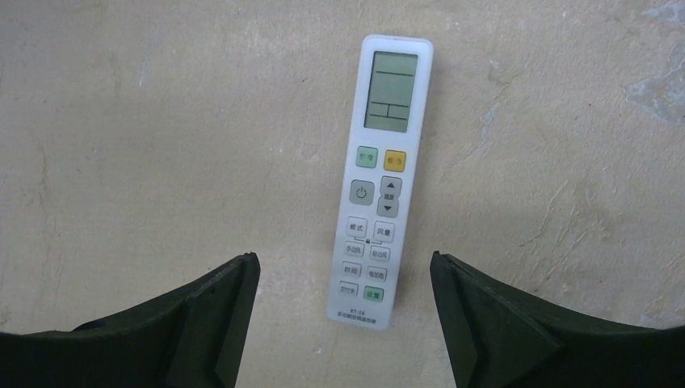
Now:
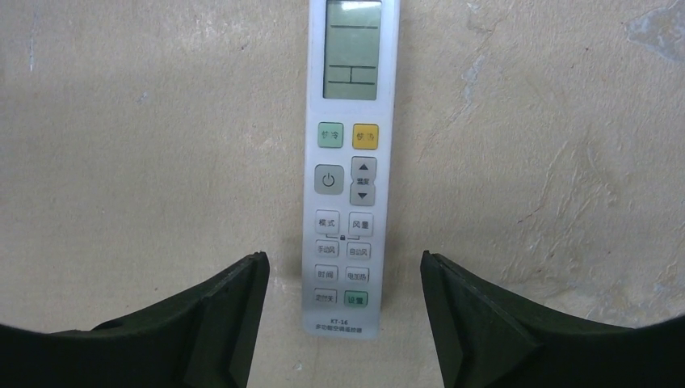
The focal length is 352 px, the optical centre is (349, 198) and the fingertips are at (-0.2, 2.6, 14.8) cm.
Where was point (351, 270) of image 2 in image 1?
[372, 269]
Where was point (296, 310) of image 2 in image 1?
[321, 300]
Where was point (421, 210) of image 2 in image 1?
[436, 226]
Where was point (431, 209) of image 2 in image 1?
[445, 226]
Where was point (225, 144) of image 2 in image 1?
[280, 155]
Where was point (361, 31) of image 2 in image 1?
[399, 77]
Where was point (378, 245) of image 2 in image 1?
[396, 250]
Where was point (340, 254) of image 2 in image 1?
[365, 254]
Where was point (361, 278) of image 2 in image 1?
[379, 276]
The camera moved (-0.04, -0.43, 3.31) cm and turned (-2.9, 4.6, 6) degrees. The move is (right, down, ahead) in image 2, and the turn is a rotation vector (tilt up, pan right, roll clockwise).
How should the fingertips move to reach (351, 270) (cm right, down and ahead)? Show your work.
In image 1: (372, 269)
Lens distortion: small
Corrected for the turn = (372, 269) rotated by (2.9, -4.6, -6) degrees = (350, 249)
Parallax in y = 249 - 270 = -21 px
Pixels from centre = 249 - 198 = 51 px
Depth = (focal length * move down - pixels from centre * move ahead) / parallax = (352 * (-0.43) - 51 * 3.31) / (-21) = (-151.36 - 168.81) / (-21) = -320.17 / (-21) = 15.2 cm
Right of the camera = (x - centre x) * depth / focal length = (351 - 349) * 15.2 / 352 = 0.1 cm
Down from the camera = (y - centre y) * depth / focal length = (270 - 198) * 15.2 / 352 = 3.1 cm
From the fingertips = (right, down, depth) - fingertips = (0.1, 3.1, 15.2) - (-0.2, 2.6, 14.8) = (0.3, 0.5, 0.4) cm
Would the fingertips close on that exact spot? yes
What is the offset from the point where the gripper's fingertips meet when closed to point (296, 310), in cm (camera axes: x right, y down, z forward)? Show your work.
In image 1: (321, 300)
Lens distortion: small
Corrected for the turn = (321, 300) rotated by (2.9, -4.6, -6) degrees = (303, 286)
Parallax in y = 286 - 310 = -24 px
Pixels from centre = 286 - 198 = 88 px
Depth = (focal length * move down - pixels from centre * move ahead) / parallax = (352 * (-0.43) - 88 * 3.31) / (-24) = (-151.36 - 291.28) / (-24) = -442.64 / (-24) = 18.4 cm
Right of the camera = (x - centre x) * depth / focal length = (296 - 349) * 18.4 / 352 = -2.8 cm
Down from the camera = (y - centre y) * depth / focal length = (310 - 198) * 18.4 / 352 = 5.9 cm
From the fingertips = (right, down, depth) - fingertips = (-2.8, 5.9, 18.4) - (-0.2, 2.6, 14.8) = (-2.6, 3.3, 3.6) cm
Would the fingertips close on that exact spot? no
